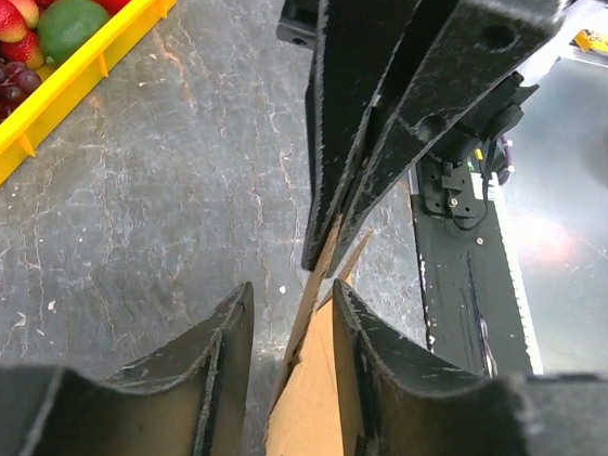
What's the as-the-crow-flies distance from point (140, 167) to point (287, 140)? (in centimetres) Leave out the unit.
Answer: 16.8
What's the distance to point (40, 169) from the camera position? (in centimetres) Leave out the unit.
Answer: 40.8
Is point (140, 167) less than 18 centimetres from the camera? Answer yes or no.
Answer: No
